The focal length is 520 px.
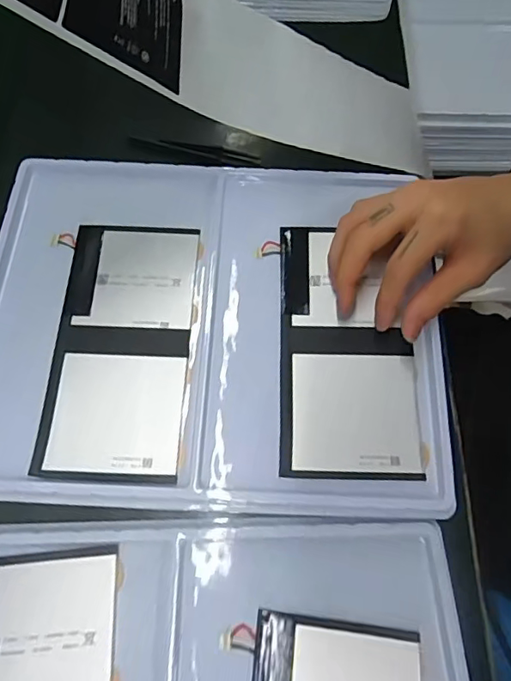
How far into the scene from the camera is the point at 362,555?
13.56 inches

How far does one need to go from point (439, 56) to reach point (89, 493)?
66.8cm

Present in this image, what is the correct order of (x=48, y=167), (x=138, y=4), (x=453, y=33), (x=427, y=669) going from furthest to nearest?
(x=453, y=33) → (x=48, y=167) → (x=427, y=669) → (x=138, y=4)

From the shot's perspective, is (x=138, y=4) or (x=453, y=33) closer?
(x=138, y=4)

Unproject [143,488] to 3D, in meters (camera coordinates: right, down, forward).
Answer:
(-0.068, 0.087, 0.344)

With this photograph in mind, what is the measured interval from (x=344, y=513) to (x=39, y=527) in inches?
7.43

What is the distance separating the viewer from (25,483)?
1.129 feet

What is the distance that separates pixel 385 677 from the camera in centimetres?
32.4

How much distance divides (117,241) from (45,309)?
6.9cm

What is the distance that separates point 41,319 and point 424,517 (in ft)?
0.93

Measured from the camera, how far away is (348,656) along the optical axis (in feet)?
1.07

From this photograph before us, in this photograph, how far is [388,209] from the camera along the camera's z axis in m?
0.33

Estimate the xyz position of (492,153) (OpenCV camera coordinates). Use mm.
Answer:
(306, -242, 635)

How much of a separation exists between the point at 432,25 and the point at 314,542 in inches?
24.61

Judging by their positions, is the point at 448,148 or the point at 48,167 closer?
the point at 48,167

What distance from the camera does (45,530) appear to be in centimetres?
34.8

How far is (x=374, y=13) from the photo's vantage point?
0.45 meters

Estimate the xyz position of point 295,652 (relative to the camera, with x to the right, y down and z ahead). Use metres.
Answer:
(0.023, 0.169, 0.330)

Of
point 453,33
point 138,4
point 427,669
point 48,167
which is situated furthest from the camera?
point 453,33

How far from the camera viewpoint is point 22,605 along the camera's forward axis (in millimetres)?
336

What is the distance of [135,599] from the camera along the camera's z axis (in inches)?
13.30

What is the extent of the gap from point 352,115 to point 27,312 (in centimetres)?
31.9
